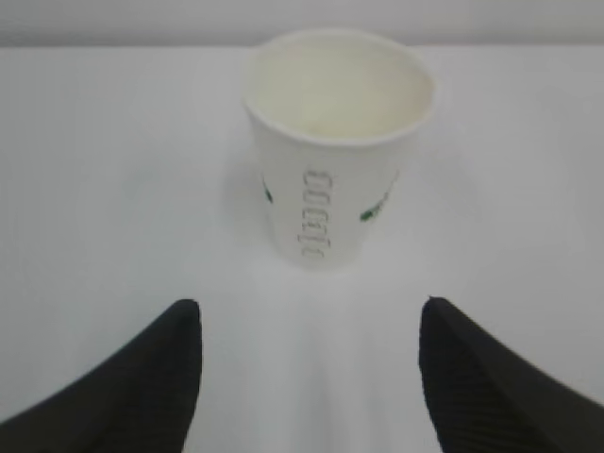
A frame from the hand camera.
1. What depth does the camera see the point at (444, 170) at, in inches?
around 13.1 inches
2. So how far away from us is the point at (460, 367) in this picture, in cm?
around 9.2 centimeters
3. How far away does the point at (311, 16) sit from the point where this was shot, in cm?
around 43.6 centimeters
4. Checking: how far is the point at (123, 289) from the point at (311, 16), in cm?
around 30.6 centimeters
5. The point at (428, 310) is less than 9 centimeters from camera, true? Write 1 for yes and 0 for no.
0
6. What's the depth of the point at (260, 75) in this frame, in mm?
around 218 millimeters
